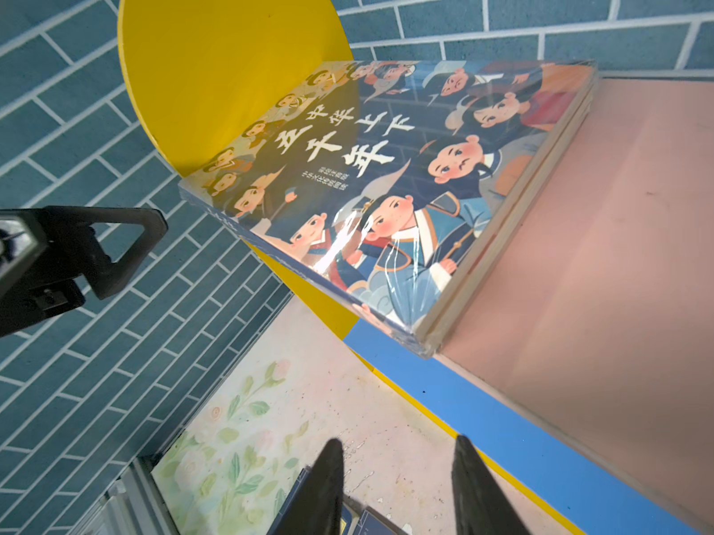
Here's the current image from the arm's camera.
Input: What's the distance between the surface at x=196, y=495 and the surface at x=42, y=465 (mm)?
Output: roughly 251 mm
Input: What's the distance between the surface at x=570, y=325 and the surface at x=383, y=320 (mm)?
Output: roughly 74 mm
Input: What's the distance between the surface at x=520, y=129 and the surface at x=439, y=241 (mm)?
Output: roughly 74 mm
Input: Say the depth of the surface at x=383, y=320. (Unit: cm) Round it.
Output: It's about 11 cm away.
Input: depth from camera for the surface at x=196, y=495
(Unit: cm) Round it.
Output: It's roughly 57 cm from the lens.
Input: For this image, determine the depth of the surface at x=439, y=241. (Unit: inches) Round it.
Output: It's about 5 in away.
